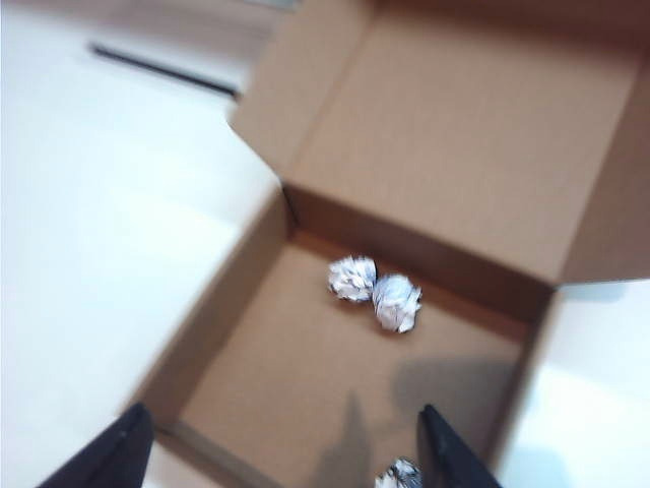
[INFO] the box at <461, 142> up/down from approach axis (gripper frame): down 2.7 cm
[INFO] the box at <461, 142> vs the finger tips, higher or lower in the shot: higher
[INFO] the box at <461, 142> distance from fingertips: 26.7 cm
